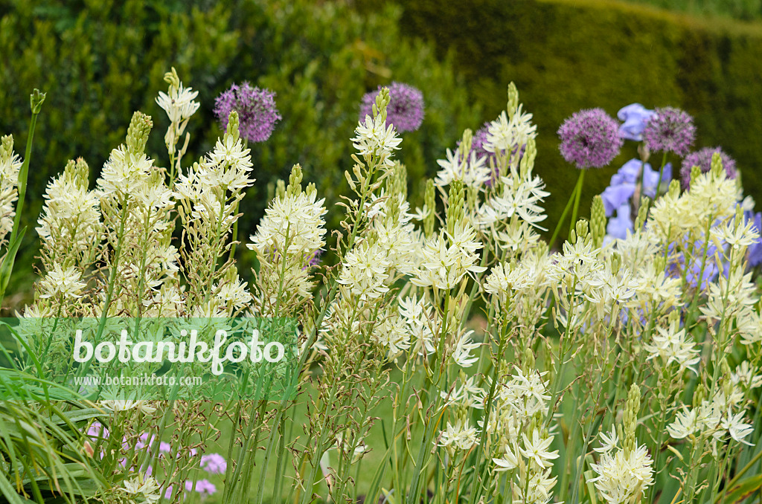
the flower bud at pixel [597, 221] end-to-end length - 0.07 m.
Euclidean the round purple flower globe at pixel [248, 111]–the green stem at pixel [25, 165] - 0.34 m.
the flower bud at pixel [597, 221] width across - 0.02 m.
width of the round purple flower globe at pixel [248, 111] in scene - 0.09 m.
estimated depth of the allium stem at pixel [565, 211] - 1.43 m.
